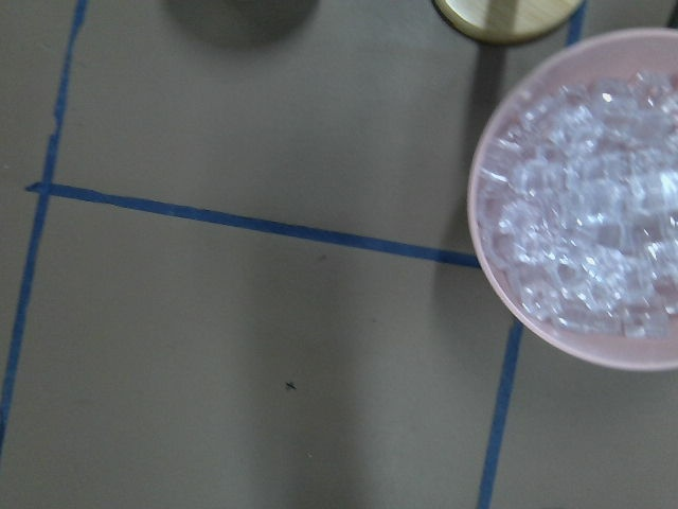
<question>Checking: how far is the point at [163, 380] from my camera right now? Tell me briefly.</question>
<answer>The distance from the camera to the point at [163, 380] is 40.3 cm.</answer>
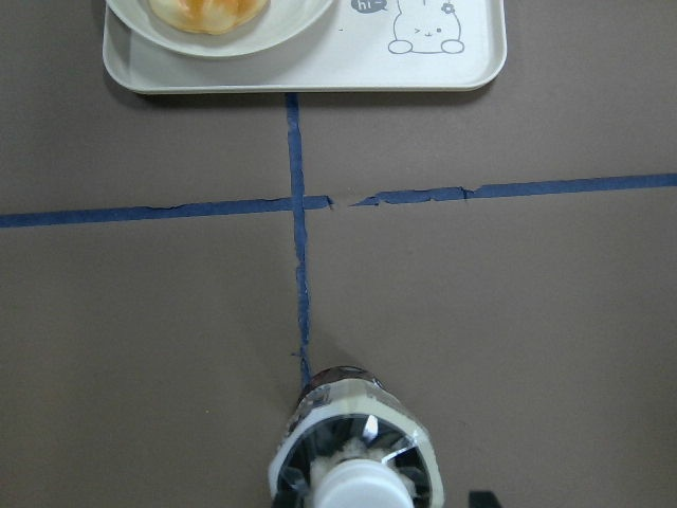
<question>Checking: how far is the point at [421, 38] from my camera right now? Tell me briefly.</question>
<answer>The distance from the camera to the point at [421, 38] is 38.8 cm.</answer>
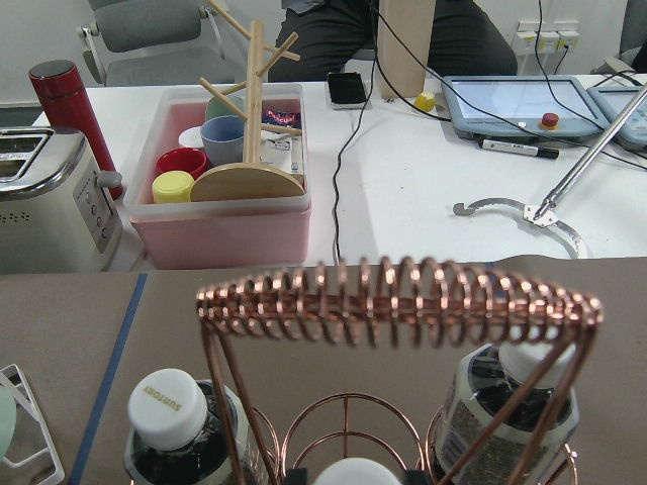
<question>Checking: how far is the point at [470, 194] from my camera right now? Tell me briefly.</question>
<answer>The distance from the camera to the point at [470, 194] is 80.2 cm.</answer>
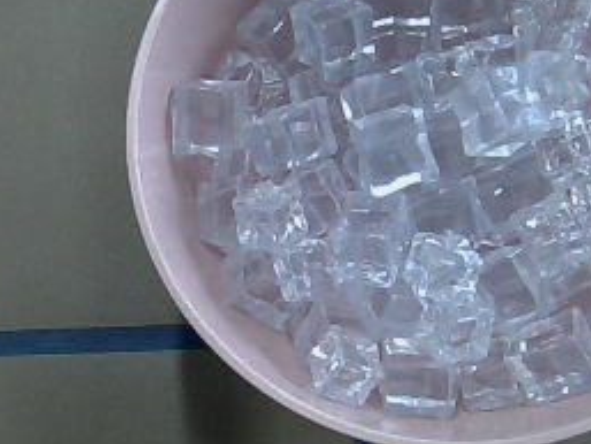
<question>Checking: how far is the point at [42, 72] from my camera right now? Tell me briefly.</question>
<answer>The distance from the camera to the point at [42, 72] is 44.4 cm.</answer>
